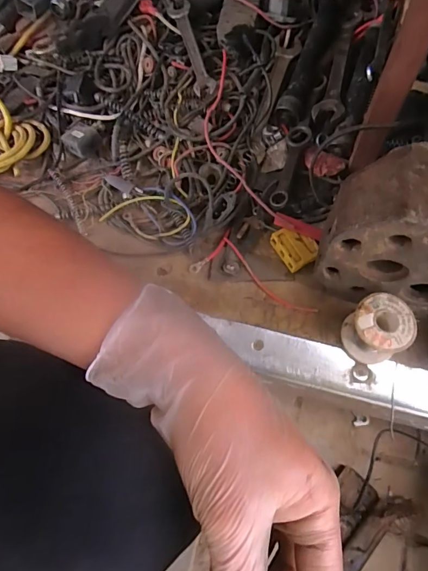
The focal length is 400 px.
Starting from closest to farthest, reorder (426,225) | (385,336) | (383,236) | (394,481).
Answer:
(426,225) < (383,236) < (385,336) < (394,481)

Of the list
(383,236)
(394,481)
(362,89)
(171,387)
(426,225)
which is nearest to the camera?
(171,387)

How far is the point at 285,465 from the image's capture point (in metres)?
0.180

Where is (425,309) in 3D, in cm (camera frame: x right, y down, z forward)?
(20.7, 2.0, 37.3)

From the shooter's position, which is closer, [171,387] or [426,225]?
[171,387]

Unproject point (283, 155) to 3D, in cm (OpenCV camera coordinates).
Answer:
(8.1, -15.1, 44.6)

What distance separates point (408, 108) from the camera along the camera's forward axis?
1.216 ft

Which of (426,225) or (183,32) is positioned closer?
(426,225)

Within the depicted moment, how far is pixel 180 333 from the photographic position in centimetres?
20.3

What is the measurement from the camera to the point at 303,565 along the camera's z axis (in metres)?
0.183

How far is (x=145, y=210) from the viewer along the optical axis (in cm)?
45.8

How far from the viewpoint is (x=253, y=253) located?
0.437 m

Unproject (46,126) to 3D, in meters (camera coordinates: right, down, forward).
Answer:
(-0.196, -0.194, 0.495)

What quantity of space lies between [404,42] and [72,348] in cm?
32.5

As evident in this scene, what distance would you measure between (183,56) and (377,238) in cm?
35.1

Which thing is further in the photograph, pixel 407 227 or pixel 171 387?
pixel 407 227

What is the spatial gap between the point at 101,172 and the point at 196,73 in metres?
0.162

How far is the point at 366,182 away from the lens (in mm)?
302

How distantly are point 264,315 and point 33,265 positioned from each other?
0.769 ft

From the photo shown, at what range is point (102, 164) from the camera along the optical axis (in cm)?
48.3

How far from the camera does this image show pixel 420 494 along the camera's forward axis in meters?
0.604

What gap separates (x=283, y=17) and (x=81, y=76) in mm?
258

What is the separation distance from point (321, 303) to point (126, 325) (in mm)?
251
